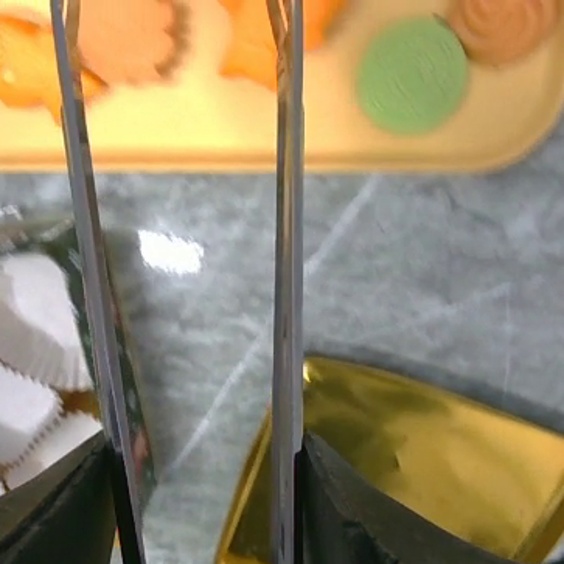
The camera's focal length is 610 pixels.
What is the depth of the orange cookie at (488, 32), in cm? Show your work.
True span ~ 3.6 cm
Edges: (454, 32), (550, 32)
Apparent span = 550 - 454 = 96 px
Depth = focal length * true span / apparent span = 610 * 3.6 / 96 = 22.9 cm
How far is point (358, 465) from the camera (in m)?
0.35
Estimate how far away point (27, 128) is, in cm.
28.9
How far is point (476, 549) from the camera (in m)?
0.08
